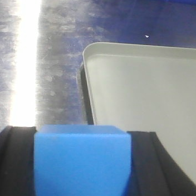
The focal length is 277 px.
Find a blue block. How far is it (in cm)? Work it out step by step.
Pixel: (83, 180)
Edge pixels: (34, 179), (129, 181)
Size in pixels = sqrt((129 - 34)^2 + (181 - 179)^2) = 95 px
Actual size: about 3.1 cm
Distance from the camera = focal length * actual size / size in pixels = 277 * 3.1 / 95 = 9.0 cm
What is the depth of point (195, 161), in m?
0.324
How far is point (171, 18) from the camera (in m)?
0.506
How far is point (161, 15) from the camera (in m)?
0.504
